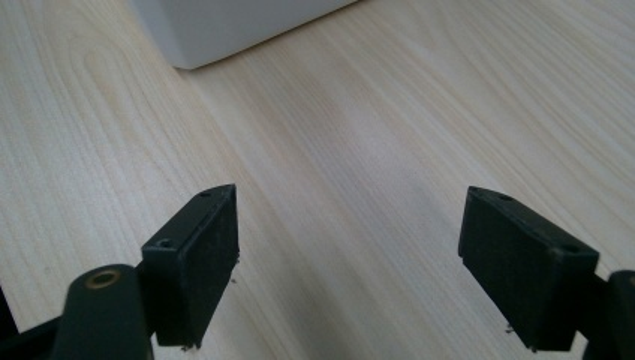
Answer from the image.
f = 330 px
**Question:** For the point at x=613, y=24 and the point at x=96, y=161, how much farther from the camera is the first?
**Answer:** I'd say 0.072 metres.

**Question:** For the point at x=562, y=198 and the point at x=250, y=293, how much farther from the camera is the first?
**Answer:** I'd say 0.033 metres.

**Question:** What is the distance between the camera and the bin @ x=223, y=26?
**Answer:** Looks like 0.152 metres.

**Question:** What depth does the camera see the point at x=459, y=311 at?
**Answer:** Estimated at 0.145 metres.

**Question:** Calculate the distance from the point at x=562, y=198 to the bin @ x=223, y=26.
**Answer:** Around 0.193 metres.

